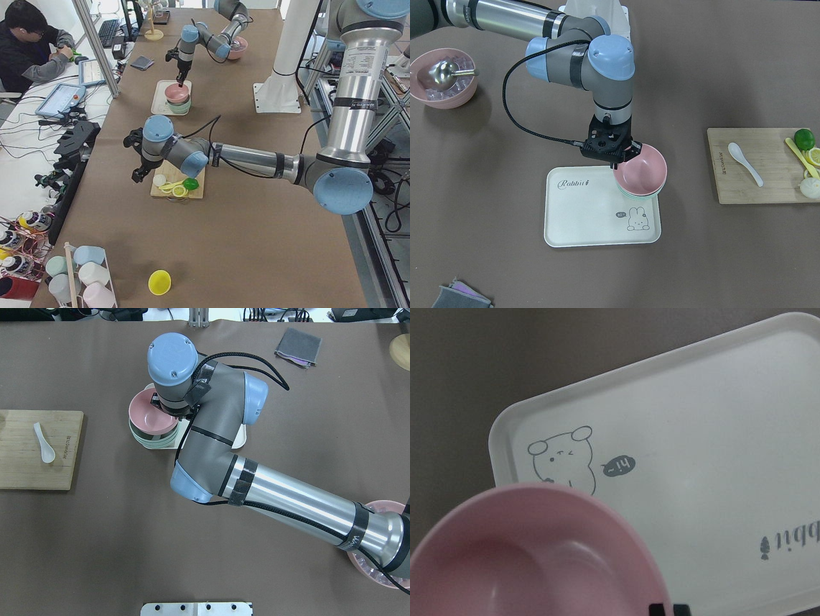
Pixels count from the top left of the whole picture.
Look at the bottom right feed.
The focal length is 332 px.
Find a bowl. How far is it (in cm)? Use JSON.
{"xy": [532, 558], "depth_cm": 20.3}
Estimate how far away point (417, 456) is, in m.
0.31
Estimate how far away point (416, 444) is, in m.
0.31
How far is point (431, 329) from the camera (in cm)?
33.2
